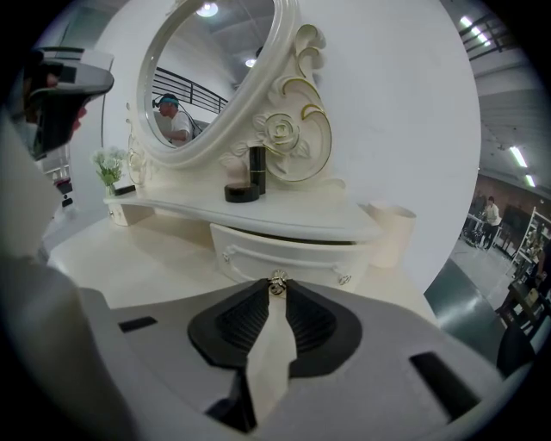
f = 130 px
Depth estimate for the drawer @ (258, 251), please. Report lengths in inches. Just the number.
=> 4.9
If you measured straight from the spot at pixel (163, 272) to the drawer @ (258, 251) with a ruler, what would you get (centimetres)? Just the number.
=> 17.0
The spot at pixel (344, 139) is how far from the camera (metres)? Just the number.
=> 0.207
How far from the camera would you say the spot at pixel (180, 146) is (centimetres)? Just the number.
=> 23.8
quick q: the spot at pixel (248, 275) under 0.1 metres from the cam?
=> No
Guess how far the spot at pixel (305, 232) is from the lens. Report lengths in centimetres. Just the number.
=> 11.0
